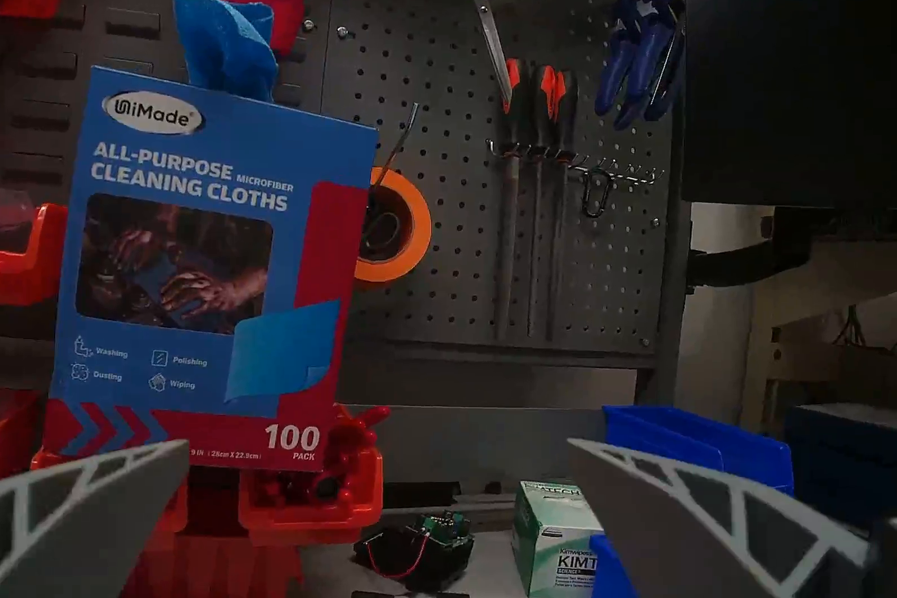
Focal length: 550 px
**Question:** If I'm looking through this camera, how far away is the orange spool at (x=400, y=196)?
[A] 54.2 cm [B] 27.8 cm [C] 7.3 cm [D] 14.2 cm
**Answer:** A

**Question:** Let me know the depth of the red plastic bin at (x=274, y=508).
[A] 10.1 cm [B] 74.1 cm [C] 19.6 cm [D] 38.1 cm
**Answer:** D

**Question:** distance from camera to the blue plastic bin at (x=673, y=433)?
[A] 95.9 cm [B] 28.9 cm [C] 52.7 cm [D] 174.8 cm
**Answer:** C

